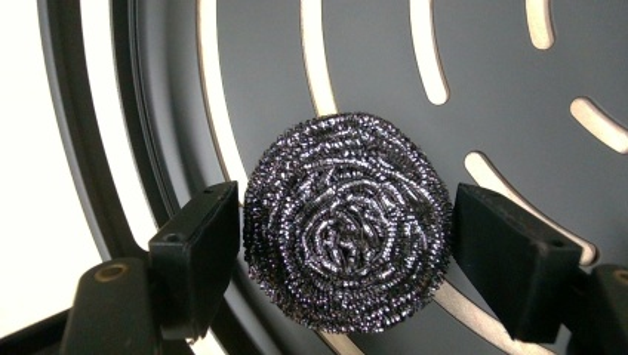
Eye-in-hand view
- width of the round steel-wool scourer (centimeters): 4.8
- depth at the round steel-wool scourer (centimeters): 7.2
